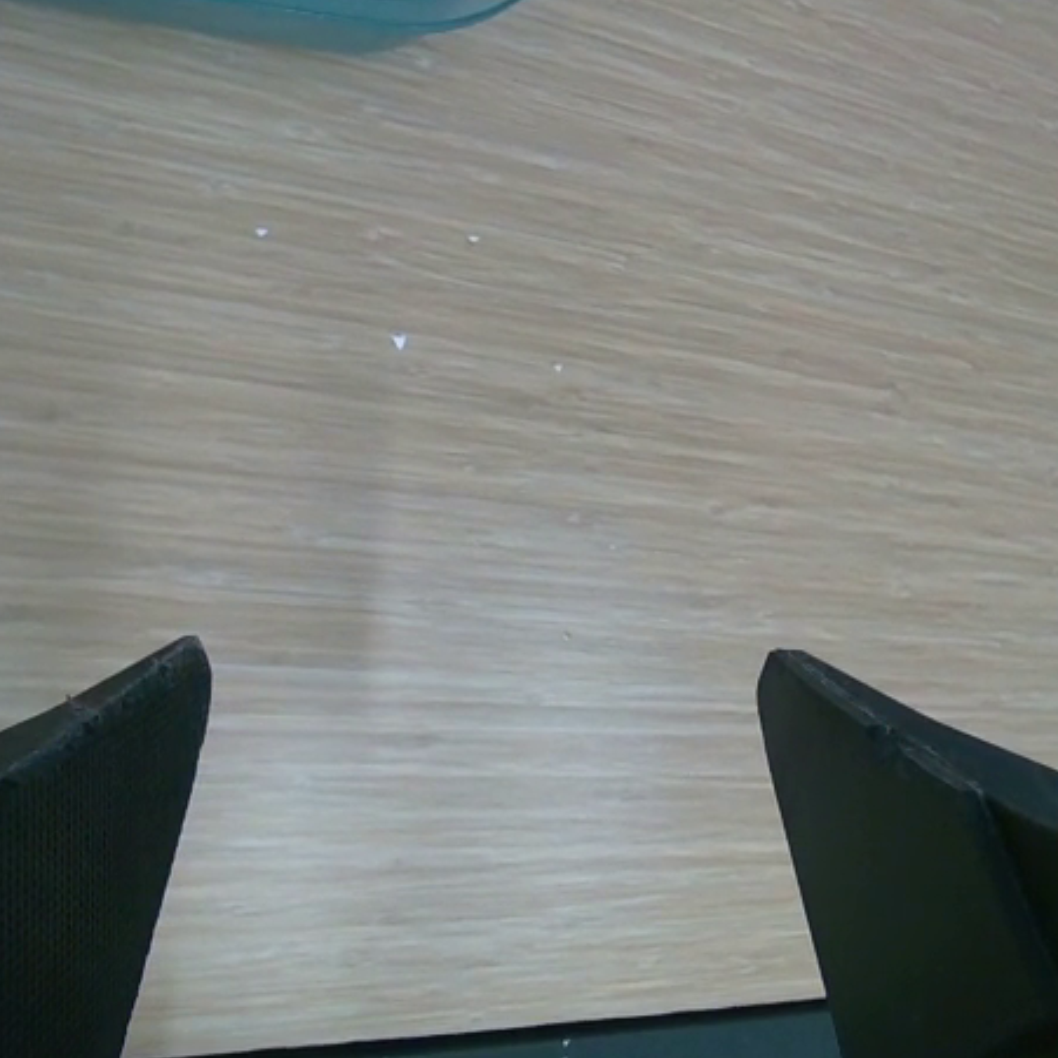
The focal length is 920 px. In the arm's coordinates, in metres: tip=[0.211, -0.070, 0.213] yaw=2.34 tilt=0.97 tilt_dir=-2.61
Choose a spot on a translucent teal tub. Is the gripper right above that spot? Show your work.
Translucent teal tub: at (348, 17)
Where the gripper would land: (315, 628)
Gap right in the image: about 0.007 m
Gap up in the image: about 0.230 m
Image right, in the arm's axes = (cos(yaw), sin(yaw)) = (cos(2.34), sin(2.34)) = (-0.696, 0.718)
Image up, in the arm's axes = (-sin(yaw), cos(yaw)) = (-0.718, -0.696)
Move = gap right * image right + gap up * image up = 0.007 * (-0.696, 0.718) + 0.230 * (-0.718, -0.696) = (-0.170, -0.155) m
Target = tip + move = (0.211, -0.070) + (-0.170, -0.155) = (0.041, -0.225) m
Length of the move = sqrt((-0.170)^2 + (-0.155)^2) = 0.230 m
Lined up (within 0.02 m)? 0.230 >= 0.02, so no
